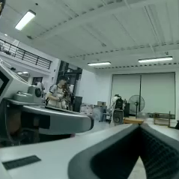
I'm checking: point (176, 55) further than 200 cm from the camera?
Yes.
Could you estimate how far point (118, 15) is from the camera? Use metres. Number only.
2.046
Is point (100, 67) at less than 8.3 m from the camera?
Yes.
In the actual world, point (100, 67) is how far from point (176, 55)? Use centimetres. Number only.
380.5
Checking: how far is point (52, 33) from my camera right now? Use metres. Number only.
3.099
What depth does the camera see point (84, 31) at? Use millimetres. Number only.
2997
